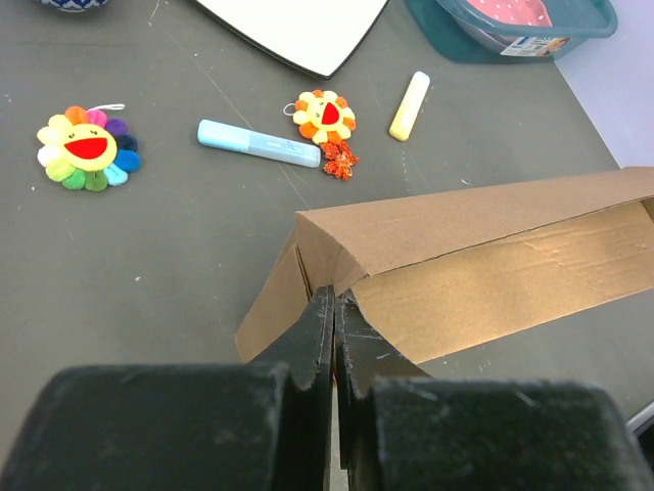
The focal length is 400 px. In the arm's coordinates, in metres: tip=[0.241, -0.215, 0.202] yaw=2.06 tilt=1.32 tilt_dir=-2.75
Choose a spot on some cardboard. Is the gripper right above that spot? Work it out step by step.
Cardboard: at (451, 271)
Where the gripper would land: (334, 297)
Error right in the picture ≈ 0.072 m
Error up in the picture ≈ 0.029 m
Picture right, in the arm's axes = (cos(yaw), sin(yaw)) = (cos(2.06), sin(2.06)) = (-0.470, 0.883)
Picture up, in the arm's axes = (-sin(yaw), cos(yaw)) = (-0.883, -0.470)
Move = error right * picture right + error up * picture up = 0.072 * (-0.470, 0.883) + 0.029 * (-0.883, -0.470) = (-0.059, 0.050) m
Goal = tip + move = (0.241, -0.215) + (-0.059, 0.050) = (0.182, -0.165) m
Distance to move = sqrt((-0.059)^2 + 0.050^2) = 0.077 m
Lined up (within 0.02 m)? 0.077 >= 0.02, so no
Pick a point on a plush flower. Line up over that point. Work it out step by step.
Plush flower: at (87, 152)
Where the gripper would land: (334, 297)
Error right in the picture ≈ -0.146 m
Error up in the picture ≈ 0.153 m
Picture right, in the arm's axes = (cos(yaw), sin(yaw)) = (cos(2.06), sin(2.06)) = (-0.470, 0.883)
Picture up, in the arm's axes = (-sin(yaw), cos(yaw)) = (-0.883, -0.470)
Move = error right * picture right + error up * picture up = -0.146 * (-0.470, 0.883) + 0.153 * (-0.883, -0.470) = (-0.066, -0.201) m
Goal = tip + move = (0.241, -0.215) + (-0.066, -0.201) = (0.175, -0.416) m
Distance to move = sqrt((-0.066)^2 + (-0.201)^2) = 0.212 m
Already lined up (within 0.02 m)? 0.212 >= 0.02, so no
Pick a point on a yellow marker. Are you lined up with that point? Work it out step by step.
Yellow marker: at (419, 86)
Where the gripper would land: (334, 297)
Error right in the picture ≈ 0.178 m
Error up in the picture ≈ 0.348 m
Picture right, in the arm's axes = (cos(yaw), sin(yaw)) = (cos(2.06), sin(2.06)) = (-0.470, 0.883)
Picture up, in the arm's axes = (-sin(yaw), cos(yaw)) = (-0.883, -0.470)
Move = error right * picture right + error up * picture up = 0.178 * (-0.470, 0.883) + 0.348 * (-0.883, -0.470) = (-0.391, -0.006) m
Goal = tip + move = (0.241, -0.215) + (-0.391, -0.006) = (-0.150, -0.221) m
Distance to move = sqrt((-0.391)^2 + (-0.006)^2) = 0.391 m
Lined up (within 0.02 m)? 0.391 >= 0.02, so no
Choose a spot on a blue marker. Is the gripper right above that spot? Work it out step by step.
Blue marker: at (217, 135)
Where the gripper would land: (334, 297)
Error right in the picture ≈ -0.051 m
Error up in the picture ≈ 0.198 m
Picture right, in the arm's axes = (cos(yaw), sin(yaw)) = (cos(2.06), sin(2.06)) = (-0.470, 0.883)
Picture up, in the arm's axes = (-sin(yaw), cos(yaw)) = (-0.883, -0.470)
Move = error right * picture right + error up * picture up = -0.051 * (-0.470, 0.883) + 0.198 * (-0.883, -0.470) = (-0.151, -0.138) m
Goal = tip + move = (0.241, -0.215) + (-0.151, -0.138) = (0.090, -0.353) m
Distance to move = sqrt((-0.151)^2 + (-0.138)^2) = 0.205 m
Lined up (within 0.02 m)? 0.205 >= 0.02, so no
